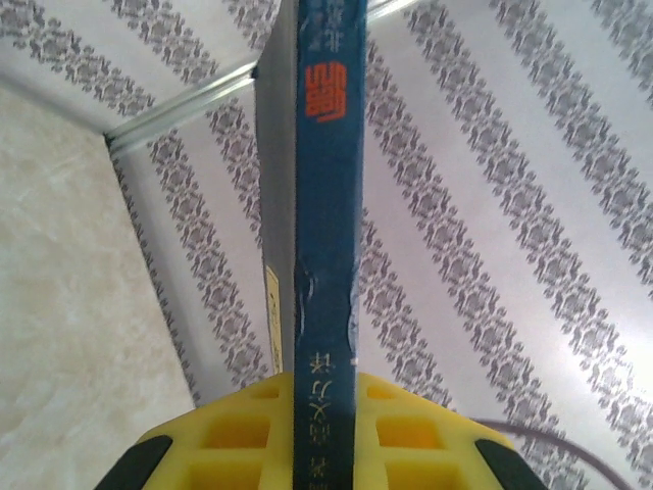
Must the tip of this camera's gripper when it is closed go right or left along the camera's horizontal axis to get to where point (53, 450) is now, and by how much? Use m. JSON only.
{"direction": "left", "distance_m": 0.255}

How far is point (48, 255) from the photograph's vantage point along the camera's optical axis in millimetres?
476

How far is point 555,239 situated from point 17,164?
0.77 m

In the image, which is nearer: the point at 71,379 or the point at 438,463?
the point at 438,463

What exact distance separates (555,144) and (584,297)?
0.815 ft

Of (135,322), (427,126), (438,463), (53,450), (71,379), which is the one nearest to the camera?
(438,463)

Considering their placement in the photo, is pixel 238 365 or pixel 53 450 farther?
pixel 238 365

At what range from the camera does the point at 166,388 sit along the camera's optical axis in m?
0.58

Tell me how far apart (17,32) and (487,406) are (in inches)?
33.27

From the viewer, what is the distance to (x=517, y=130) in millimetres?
658

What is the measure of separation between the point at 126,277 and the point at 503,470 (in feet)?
2.08

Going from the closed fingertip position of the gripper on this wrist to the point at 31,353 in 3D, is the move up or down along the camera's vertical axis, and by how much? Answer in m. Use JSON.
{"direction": "down", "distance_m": 0.072}

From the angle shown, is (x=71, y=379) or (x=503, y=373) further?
(x=503, y=373)

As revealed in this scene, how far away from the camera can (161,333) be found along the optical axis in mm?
631

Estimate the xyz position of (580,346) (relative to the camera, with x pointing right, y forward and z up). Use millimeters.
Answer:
(403, 615, -152)

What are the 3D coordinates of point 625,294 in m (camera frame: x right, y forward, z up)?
(0.471, 0.610, -0.071)

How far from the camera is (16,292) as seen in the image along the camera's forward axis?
0.41 metres

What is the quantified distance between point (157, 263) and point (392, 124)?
1.626 feet

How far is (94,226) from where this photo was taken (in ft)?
1.91

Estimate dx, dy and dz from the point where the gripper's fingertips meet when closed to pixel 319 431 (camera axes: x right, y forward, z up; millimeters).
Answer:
(-1, -36, 8)

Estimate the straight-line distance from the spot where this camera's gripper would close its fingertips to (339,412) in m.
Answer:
0.04

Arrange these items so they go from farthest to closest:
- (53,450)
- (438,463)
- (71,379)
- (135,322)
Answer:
1. (135,322)
2. (71,379)
3. (53,450)
4. (438,463)

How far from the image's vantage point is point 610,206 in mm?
624

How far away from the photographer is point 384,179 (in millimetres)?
688

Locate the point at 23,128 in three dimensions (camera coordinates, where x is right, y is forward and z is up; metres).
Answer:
(-0.394, 0.528, 0.160)

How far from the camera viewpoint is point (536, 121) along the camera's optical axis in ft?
2.15

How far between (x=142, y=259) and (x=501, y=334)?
59.6 centimetres
